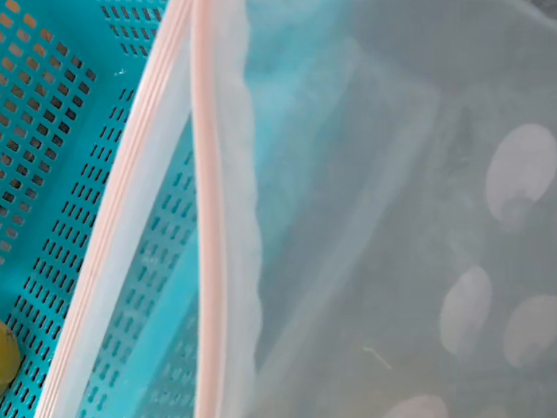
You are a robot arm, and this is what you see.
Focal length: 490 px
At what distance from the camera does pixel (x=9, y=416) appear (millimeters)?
289

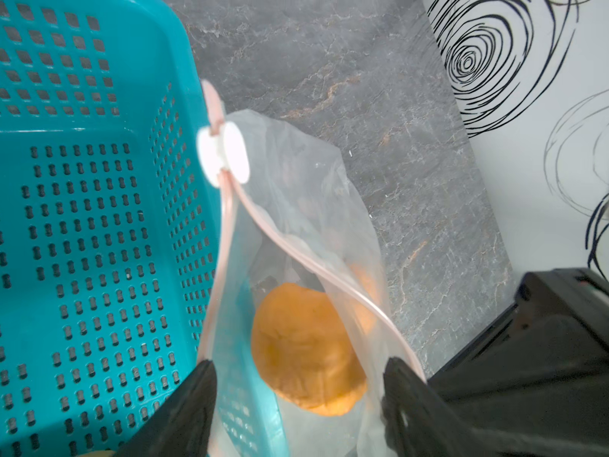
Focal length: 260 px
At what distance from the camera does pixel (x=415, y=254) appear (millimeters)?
402

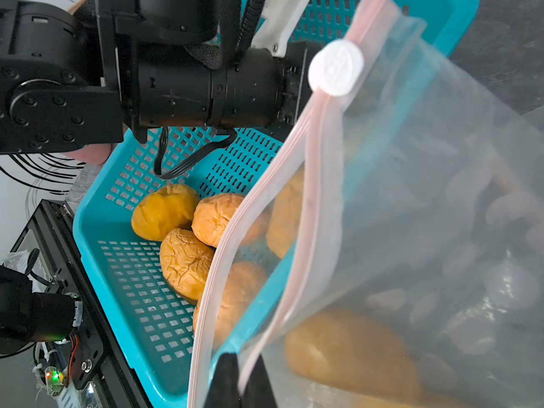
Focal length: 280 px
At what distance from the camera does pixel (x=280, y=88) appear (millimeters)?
183

